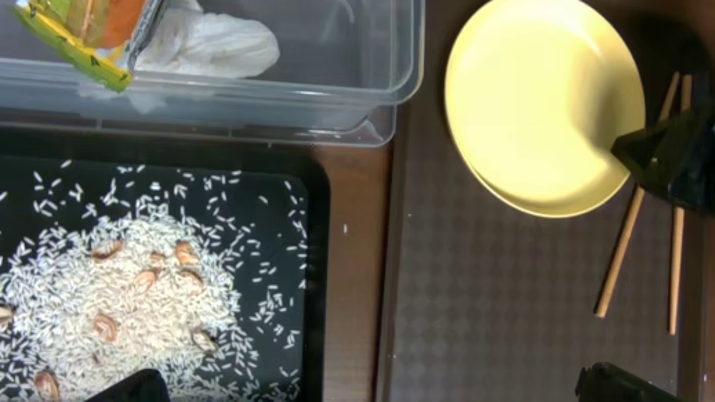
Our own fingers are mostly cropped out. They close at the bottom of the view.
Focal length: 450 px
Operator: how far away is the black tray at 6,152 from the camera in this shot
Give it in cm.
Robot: 28.4 centimeters
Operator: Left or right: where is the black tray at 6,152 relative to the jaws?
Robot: left
